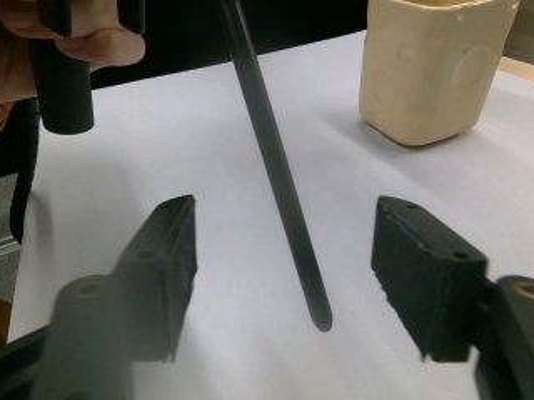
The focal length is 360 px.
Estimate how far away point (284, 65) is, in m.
0.485
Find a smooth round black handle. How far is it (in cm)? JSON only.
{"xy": [62, 80], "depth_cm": 16.9}
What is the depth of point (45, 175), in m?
0.324
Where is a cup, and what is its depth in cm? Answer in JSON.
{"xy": [434, 44], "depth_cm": 24.3}
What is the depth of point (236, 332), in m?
0.186
